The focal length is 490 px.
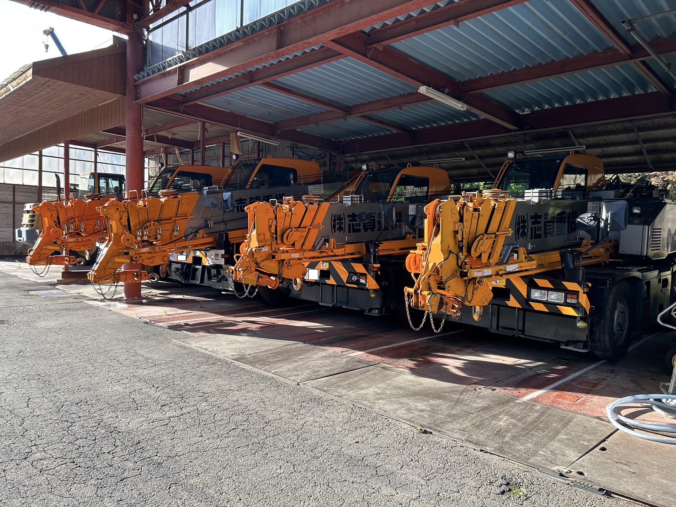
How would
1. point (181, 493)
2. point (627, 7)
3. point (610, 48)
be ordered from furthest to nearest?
1. point (610, 48)
2. point (627, 7)
3. point (181, 493)

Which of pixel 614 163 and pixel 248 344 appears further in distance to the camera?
pixel 614 163

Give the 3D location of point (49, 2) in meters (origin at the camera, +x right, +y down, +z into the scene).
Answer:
(-5.91, -5.15, 9.96)

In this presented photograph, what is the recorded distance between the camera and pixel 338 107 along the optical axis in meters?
12.6

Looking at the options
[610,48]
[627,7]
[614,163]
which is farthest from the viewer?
[614,163]

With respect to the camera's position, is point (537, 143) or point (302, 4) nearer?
point (302, 4)

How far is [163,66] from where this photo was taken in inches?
429

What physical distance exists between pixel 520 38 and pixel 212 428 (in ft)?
25.3

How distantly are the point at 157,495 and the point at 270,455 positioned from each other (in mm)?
845

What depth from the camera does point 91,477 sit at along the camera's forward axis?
3244 mm

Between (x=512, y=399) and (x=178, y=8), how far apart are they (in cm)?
1052

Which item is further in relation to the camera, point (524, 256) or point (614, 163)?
point (614, 163)

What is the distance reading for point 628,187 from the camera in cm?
881

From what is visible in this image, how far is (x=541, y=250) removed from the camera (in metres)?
6.91

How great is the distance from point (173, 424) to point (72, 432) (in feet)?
2.54

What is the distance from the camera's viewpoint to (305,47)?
7.96 metres

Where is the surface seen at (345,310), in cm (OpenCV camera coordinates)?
(16, 119, 1022)

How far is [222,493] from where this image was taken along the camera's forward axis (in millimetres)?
3086

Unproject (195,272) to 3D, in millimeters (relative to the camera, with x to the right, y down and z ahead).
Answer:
(-3374, 443, 11500)

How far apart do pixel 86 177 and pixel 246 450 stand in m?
18.3

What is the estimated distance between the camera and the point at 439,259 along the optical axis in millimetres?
5523

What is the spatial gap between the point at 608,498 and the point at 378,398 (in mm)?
2191

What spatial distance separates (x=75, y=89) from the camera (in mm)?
11859
